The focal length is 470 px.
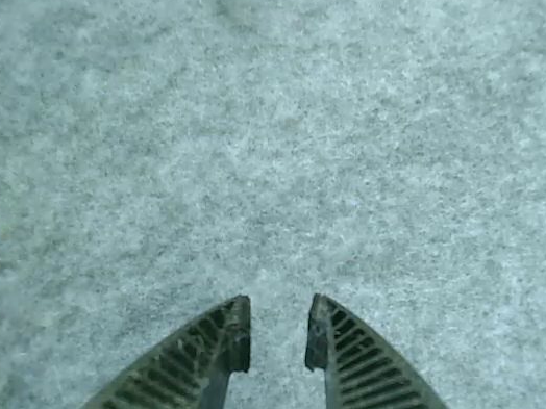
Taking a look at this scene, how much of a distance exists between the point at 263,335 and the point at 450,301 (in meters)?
0.060

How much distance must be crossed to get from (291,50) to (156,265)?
3.52 inches

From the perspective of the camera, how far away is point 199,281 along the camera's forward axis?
0.482 ft

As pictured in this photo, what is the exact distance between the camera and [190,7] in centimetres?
17.6

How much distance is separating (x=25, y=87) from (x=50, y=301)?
0.246ft

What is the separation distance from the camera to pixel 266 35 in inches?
6.79

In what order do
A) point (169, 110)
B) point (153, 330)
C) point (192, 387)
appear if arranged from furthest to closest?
point (169, 110)
point (153, 330)
point (192, 387)

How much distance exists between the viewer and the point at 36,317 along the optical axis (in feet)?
0.470

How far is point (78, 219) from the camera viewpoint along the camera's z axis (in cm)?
15.2

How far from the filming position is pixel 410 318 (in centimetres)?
14.5

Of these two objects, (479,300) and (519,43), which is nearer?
(479,300)

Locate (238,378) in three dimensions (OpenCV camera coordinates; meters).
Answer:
(-0.010, 0.052, 0.139)

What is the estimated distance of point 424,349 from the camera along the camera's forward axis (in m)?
0.143

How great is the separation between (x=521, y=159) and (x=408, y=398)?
0.348ft

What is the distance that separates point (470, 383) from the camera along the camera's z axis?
0.459ft

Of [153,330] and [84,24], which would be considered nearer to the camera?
[153,330]

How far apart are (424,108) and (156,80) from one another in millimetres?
94

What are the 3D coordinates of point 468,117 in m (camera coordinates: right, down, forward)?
(0.068, -0.030, 0.164)

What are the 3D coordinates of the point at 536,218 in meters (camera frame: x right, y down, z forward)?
(0.087, 0.005, 0.155)

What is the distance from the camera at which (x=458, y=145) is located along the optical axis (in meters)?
0.161

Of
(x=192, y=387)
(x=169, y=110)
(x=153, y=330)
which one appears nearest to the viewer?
(x=192, y=387)

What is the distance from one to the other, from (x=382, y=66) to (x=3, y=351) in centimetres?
15.4

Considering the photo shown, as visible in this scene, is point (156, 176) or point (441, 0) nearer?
point (156, 176)
